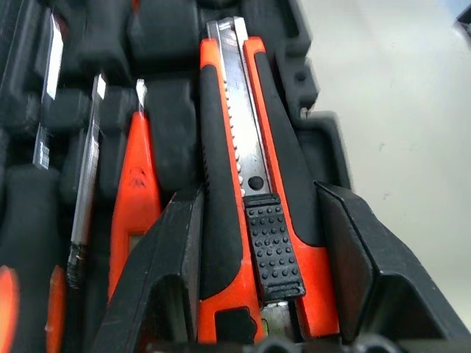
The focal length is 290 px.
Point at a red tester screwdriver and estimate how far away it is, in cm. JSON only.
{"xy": [137, 209], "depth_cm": 9.3}
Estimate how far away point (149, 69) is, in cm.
13.3
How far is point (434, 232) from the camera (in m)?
0.111
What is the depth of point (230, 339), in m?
0.077
